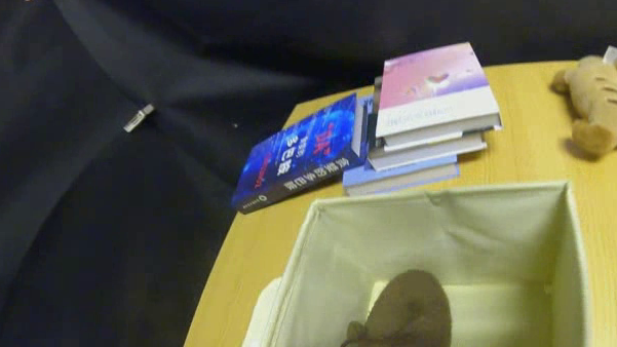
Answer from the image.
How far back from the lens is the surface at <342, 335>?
~26.1 centimetres
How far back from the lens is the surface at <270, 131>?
~102.1 centimetres
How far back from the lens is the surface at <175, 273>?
~85.1 centimetres
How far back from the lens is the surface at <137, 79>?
~84.0 centimetres
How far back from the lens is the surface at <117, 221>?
~76.8 centimetres
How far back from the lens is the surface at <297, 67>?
~80.8 centimetres
